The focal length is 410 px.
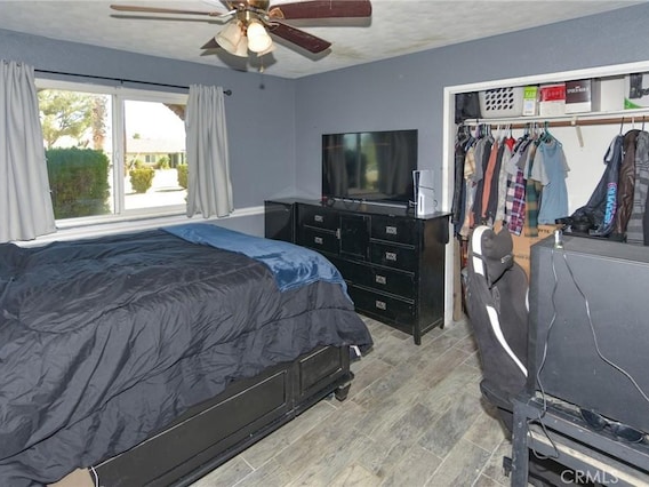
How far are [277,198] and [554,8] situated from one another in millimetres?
3179

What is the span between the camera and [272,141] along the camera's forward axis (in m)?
4.82

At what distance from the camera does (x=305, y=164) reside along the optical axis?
496 cm

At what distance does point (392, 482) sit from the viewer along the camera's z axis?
1.97 metres

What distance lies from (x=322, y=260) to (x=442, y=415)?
1.18 metres

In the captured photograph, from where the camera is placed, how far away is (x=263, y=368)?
2.10 meters

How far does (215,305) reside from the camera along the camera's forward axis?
196cm

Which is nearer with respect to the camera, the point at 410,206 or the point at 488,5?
the point at 488,5

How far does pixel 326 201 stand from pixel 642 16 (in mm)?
2847

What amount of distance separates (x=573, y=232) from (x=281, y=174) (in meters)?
3.08

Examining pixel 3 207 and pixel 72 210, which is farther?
pixel 72 210

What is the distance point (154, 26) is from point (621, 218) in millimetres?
3782

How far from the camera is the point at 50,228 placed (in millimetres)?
3237

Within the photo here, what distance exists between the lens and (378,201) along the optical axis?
13.6ft

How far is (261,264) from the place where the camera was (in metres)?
2.32

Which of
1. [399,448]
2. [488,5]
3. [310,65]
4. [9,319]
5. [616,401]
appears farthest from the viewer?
[310,65]

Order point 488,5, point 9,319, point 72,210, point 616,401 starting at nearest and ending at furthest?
point 616,401 < point 9,319 < point 488,5 < point 72,210

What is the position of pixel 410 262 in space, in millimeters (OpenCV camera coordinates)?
(717, 157, 3460)

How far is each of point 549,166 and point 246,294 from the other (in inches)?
114

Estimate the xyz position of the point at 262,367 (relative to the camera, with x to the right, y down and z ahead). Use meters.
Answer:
(-0.32, 0.63, 2.09)

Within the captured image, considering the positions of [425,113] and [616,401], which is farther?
[425,113]

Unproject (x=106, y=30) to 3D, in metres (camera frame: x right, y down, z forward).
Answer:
(-1.62, -1.58, 3.05)

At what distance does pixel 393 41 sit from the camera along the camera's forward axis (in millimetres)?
3377
